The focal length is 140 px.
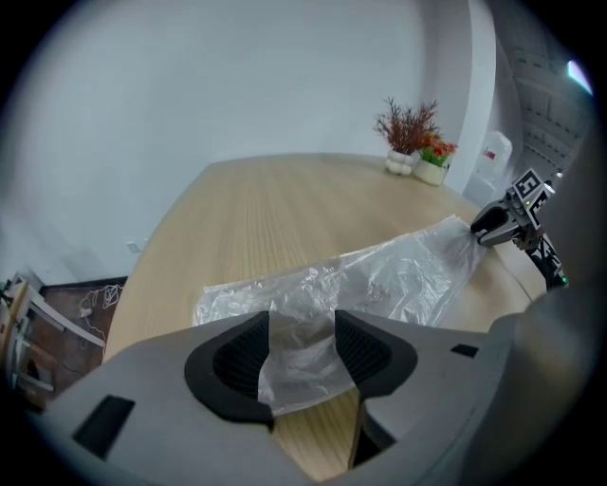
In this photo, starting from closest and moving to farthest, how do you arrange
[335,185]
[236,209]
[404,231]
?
[404,231]
[236,209]
[335,185]

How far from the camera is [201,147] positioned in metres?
0.496

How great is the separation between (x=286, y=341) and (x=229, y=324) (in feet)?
0.159

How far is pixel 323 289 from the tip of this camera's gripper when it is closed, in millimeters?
18

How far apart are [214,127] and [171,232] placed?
56.6cm

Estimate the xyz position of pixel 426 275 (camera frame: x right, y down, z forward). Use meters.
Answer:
(0.133, 0.037, 0.122)

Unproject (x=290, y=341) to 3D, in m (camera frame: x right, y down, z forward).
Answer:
(-0.008, 0.076, 0.095)

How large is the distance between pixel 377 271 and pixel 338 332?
0.069 meters

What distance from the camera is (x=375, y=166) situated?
51.9 cm

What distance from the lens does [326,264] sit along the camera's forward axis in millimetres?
128

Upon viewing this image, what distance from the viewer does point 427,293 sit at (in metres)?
0.121

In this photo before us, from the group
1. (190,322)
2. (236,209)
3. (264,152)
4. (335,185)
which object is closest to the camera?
(190,322)

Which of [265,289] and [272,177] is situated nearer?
[265,289]

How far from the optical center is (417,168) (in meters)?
0.452

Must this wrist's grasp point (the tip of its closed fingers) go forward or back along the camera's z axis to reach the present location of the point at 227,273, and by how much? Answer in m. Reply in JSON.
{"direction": "forward", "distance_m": 0.031}

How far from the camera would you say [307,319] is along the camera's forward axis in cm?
10.2

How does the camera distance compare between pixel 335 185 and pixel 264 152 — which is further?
pixel 264 152

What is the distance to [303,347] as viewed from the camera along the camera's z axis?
0.302 ft

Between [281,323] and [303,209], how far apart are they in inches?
7.13

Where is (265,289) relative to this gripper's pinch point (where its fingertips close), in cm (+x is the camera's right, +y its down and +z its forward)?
(-3.9, -1.2, 0.8)

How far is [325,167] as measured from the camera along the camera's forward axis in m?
0.444

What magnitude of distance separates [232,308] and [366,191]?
0.342 meters

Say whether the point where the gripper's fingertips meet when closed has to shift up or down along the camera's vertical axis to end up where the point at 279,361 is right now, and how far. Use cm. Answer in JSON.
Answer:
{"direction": "down", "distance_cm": 3.4}

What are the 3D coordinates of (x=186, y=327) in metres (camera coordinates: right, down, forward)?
(-0.103, 0.077, 0.096)

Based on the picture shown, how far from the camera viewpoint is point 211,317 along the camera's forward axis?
0.381 ft

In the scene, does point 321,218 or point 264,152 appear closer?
point 321,218

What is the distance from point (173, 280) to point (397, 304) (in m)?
0.233
